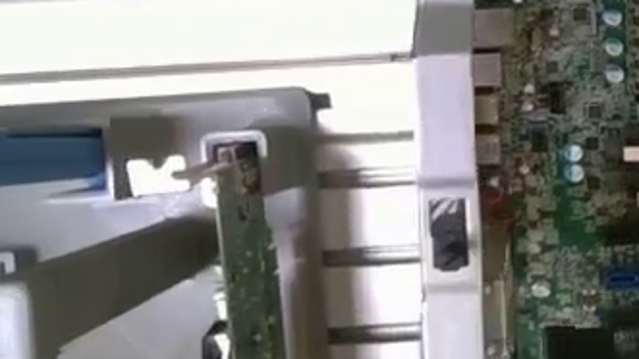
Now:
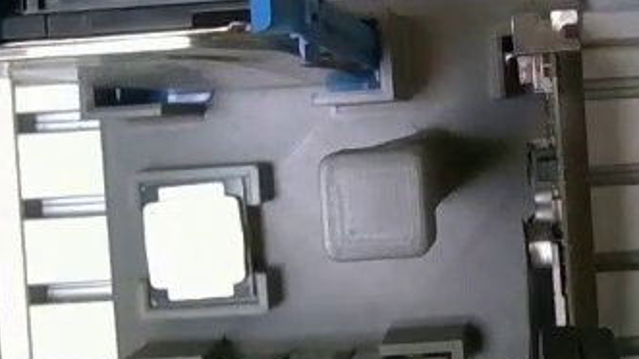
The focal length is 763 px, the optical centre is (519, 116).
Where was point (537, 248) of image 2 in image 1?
[216, 340]
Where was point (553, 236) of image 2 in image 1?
[225, 331]
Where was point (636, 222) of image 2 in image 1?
[363, 300]
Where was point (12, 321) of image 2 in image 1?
out of view
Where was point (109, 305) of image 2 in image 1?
out of view
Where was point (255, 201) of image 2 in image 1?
hidden
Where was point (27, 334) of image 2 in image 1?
out of view
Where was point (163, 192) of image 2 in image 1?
out of view
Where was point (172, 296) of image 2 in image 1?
out of view
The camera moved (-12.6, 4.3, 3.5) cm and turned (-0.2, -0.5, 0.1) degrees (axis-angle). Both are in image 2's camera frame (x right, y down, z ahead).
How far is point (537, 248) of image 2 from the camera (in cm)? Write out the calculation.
Same point in image 1: (216, 340)
Lens distortion: small
Without the rotation = (216, 340) rotated by (0.2, 0.5, -0.1) degrees = (224, 337)
Shift in x = 224 − 537 = -313 px
Pixels from centre = 224 − 519 = -295 px
Depth = (focal length × move right − pixels from centre × move ahead) ÷ shift = (763 × (-12.6) − (-295) × 3.5) ÷ (-313) = (-9613.8 − (-1032.5)) ÷ (-313) = -8581.3 ÷ (-313) = 27.4 cm
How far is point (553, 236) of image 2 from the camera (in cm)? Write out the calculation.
Same point in image 1: (225, 331)
Lens distortion: small
Without the rotation = (225, 331) rotated by (0.2, 0.5, -0.1) degrees = (233, 328)
Shift in x = 233 − 553 = -320 px
Pixels from centre = 233 − 519 = -286 px
Depth = (focal length × move right − pixels from centre × move ahead) ÷ shift = (763 × (-12.6) − (-286) × 3.5) ÷ (-320) = (-9613.8 − (-1001)) ÷ (-320) = -8612.8 ÷ (-320) = 26.9 cm
